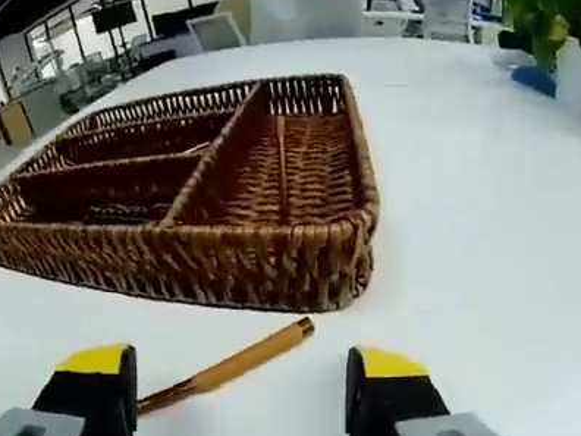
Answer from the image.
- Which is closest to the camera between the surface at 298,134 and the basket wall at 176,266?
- The basket wall at 176,266 is closest.
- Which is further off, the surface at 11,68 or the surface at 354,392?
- Looks like the surface at 11,68.
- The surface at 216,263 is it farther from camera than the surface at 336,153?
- nope
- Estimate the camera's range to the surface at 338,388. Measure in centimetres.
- The surface at 338,388 sits about 11.8 centimetres away.
